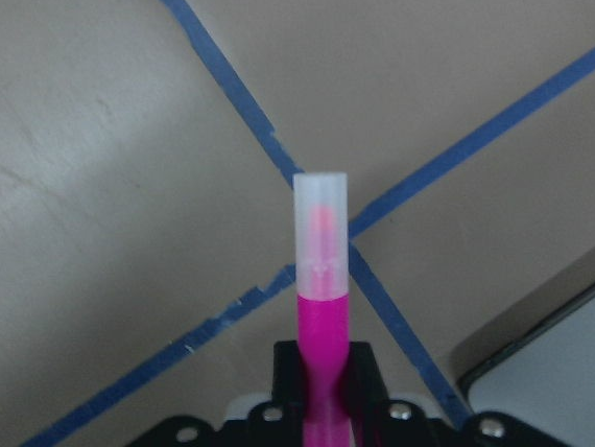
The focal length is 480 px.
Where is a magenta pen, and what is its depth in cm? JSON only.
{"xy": [319, 193], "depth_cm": 14.6}
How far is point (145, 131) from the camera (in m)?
0.23
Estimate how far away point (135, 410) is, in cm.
24.2
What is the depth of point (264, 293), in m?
0.24
